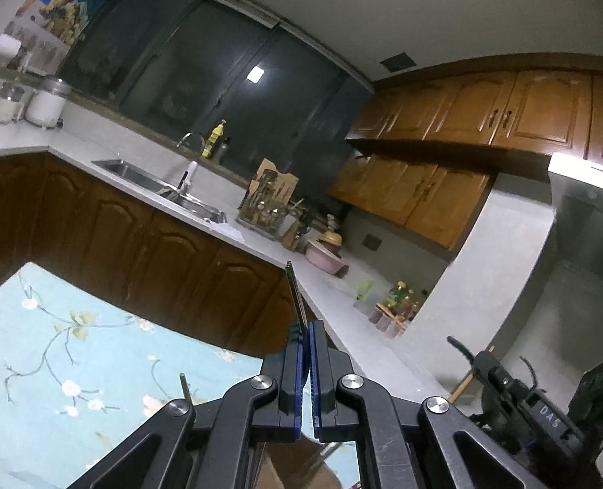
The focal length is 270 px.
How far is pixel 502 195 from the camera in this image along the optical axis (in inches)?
35.76

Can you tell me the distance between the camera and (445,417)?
5.6 cm

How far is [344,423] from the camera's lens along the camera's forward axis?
0.205 ft

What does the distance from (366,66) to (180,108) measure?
1.50 meters

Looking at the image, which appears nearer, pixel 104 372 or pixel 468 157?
pixel 104 372

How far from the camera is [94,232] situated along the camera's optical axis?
0.94m

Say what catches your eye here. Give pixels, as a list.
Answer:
- floral tablecloth [64,380]
- thin dark utensil [296,294]

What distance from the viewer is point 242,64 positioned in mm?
1639

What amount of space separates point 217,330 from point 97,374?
107.4cm

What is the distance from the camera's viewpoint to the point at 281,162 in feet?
6.42

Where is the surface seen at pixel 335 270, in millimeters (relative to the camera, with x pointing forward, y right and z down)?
(1528, 187, 146)

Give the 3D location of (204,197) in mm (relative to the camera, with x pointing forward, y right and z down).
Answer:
(1502, -557, -276)

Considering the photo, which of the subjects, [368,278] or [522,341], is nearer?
[522,341]

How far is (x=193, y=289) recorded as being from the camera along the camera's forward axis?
3.808 feet

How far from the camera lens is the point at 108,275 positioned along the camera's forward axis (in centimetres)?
100.9

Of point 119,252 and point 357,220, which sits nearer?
point 119,252

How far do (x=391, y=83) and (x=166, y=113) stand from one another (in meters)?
1.67

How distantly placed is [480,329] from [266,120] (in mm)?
1817
